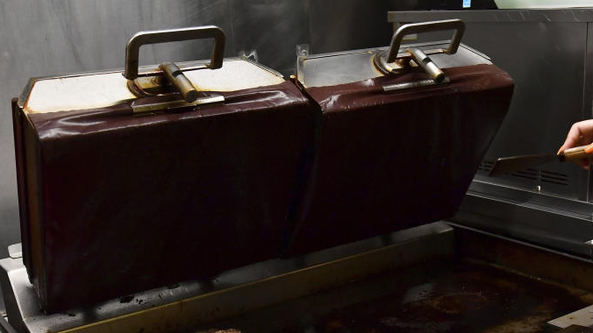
distance camera the metal handle on grill press at (x=168, y=65)
A. 166 centimeters
B. 103 centimeters
=> A.
